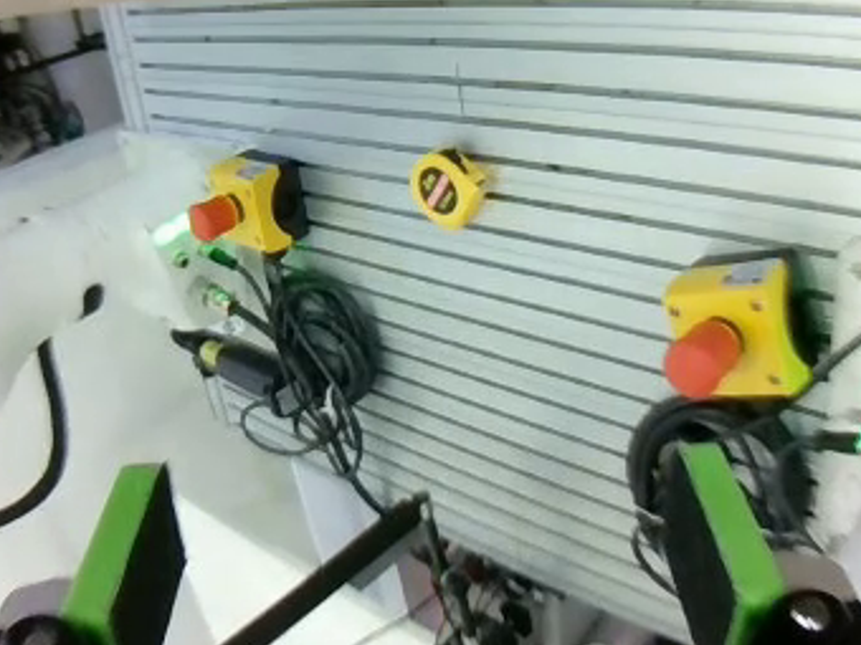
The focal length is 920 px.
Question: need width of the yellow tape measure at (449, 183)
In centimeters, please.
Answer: 6.0 centimeters.

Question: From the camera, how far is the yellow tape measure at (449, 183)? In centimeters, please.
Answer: 71.2 centimeters.

